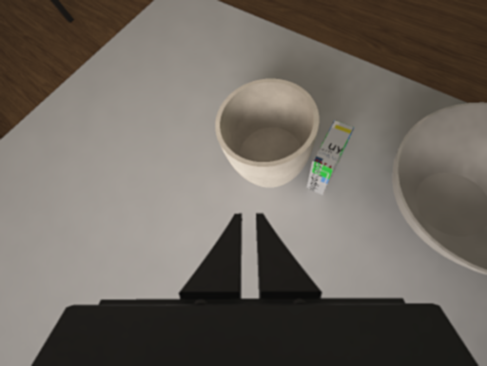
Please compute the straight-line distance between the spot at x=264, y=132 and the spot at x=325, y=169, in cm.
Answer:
Approx. 11.6 centimetres
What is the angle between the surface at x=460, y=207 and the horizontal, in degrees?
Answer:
Approx. 0 degrees
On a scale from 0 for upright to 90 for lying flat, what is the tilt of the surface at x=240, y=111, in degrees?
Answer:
Approx. 3 degrees
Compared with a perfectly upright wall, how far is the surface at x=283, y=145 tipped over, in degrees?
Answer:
Approx. 90 degrees
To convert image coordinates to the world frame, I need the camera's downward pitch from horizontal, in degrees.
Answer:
Approx. 67 degrees
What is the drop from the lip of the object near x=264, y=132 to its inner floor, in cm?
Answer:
Approx. 7.1 centimetres
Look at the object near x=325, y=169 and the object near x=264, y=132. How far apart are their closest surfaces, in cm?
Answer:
Approx. 0.7 centimetres
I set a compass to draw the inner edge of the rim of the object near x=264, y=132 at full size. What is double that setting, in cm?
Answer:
Approx. 9.0 centimetres
